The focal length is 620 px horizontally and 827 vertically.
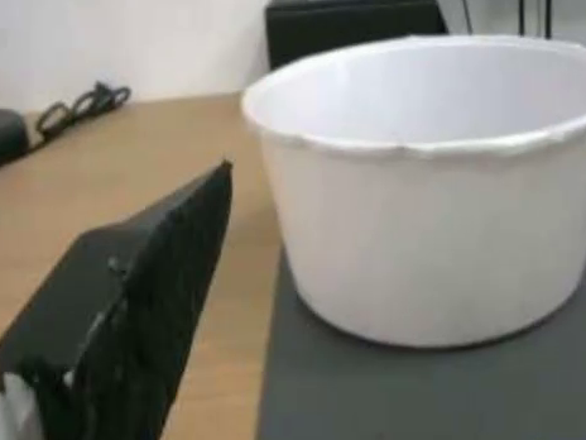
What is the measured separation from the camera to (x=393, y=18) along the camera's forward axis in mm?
690

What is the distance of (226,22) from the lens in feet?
2.69

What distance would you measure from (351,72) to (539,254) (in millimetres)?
202

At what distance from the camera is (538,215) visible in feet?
0.92

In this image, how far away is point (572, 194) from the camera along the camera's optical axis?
11.30 inches

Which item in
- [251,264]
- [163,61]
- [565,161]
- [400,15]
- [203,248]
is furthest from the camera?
[163,61]

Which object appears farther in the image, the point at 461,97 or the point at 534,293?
the point at 461,97

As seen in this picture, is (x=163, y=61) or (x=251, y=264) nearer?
(x=251, y=264)

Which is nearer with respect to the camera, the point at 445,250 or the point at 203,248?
the point at 203,248

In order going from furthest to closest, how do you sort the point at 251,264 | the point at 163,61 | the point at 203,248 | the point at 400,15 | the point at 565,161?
the point at 163,61
the point at 400,15
the point at 251,264
the point at 565,161
the point at 203,248

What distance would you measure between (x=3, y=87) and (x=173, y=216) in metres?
0.84

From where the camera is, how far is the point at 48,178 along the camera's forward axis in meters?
0.63

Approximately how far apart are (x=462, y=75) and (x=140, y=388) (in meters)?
0.39

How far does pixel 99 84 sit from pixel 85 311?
30.65 inches

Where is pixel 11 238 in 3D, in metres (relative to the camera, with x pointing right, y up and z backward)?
(-0.212, -0.010, -0.526)

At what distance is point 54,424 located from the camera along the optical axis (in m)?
0.08

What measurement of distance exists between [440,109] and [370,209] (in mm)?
193

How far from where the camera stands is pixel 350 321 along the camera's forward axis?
32.5cm

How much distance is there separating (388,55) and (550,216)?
0.659 ft

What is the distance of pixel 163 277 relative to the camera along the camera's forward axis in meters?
0.10

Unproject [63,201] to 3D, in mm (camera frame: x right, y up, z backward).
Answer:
(-193, 13, -580)

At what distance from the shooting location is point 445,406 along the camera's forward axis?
28.1cm

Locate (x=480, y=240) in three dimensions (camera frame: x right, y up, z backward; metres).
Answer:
(0.089, -0.007, -0.280)
